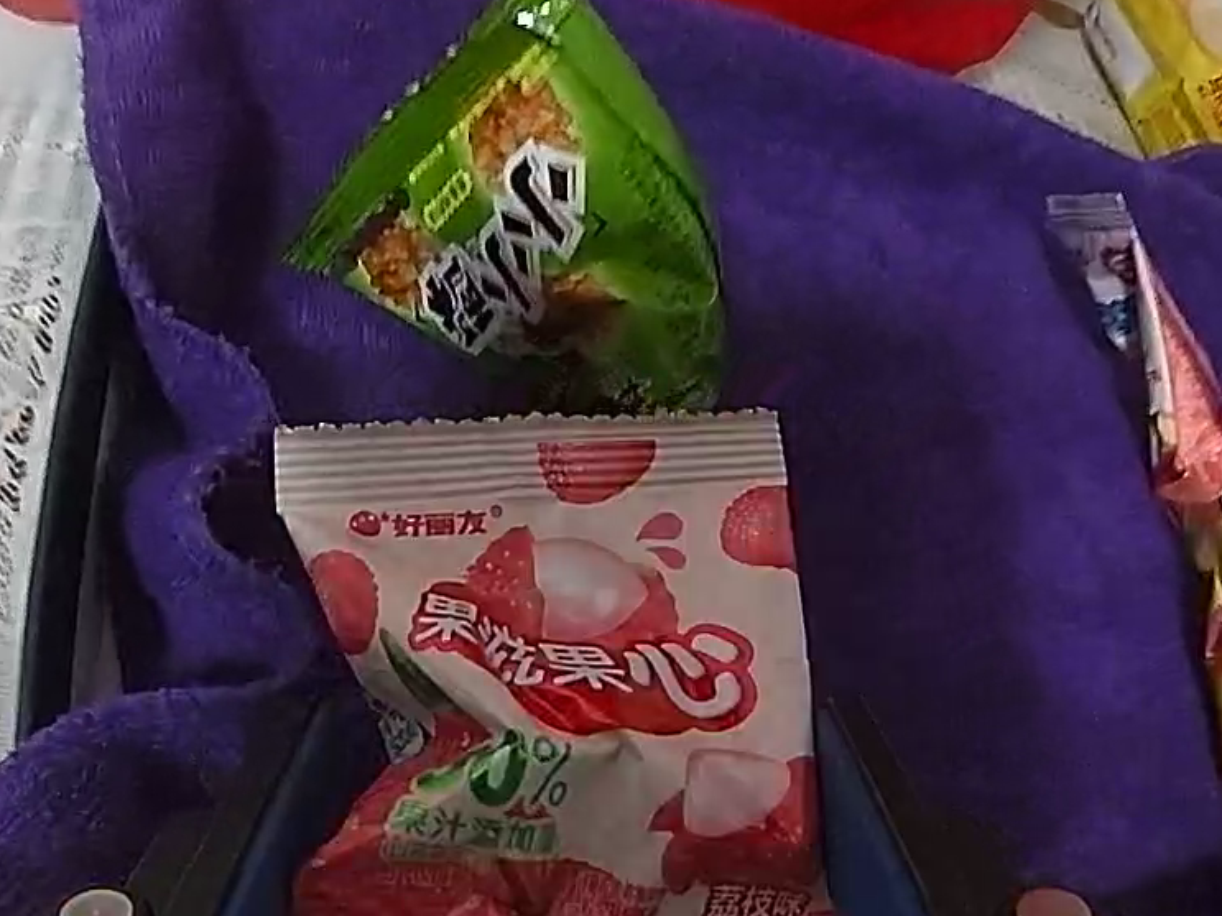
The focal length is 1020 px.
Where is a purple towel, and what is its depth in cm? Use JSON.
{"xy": [995, 582], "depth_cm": 19.7}
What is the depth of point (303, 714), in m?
0.10
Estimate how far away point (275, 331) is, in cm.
16.5
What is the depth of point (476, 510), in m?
0.12
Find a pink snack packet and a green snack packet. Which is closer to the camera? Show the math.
Pink snack packet: pixel (556, 606), depth ≈ 11.1 cm
Green snack packet: pixel (520, 211), depth ≈ 14.6 cm
Depths: 11.1 < 14.6
Answer: pink snack packet
